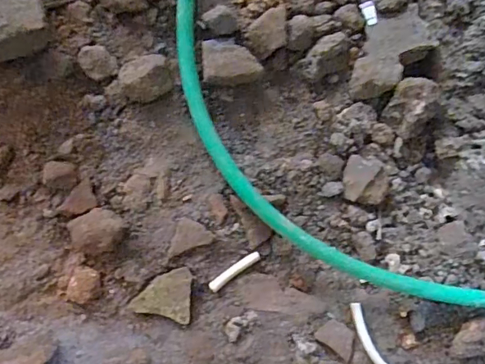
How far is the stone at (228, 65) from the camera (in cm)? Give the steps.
Edge pixels: (202, 68), (264, 68)
Physical span ≈ 7.1 cm
Apparent span = 264 − 202 = 62 px
Focal length ≈ 470 px
Distance = focal length × physical span ÷ apparent span = 470 × 7.1 ÷ 62 = 53.8 cm
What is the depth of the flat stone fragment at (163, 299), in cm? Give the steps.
Edge pixels: (127, 304), (190, 304)
Physical span ≈ 7.2 cm
Apparent span = 190 − 127 = 63 px
Distance = focal length × physical span ÷ apparent span = 470 × 7.2 ÷ 63 = 53.7 cm
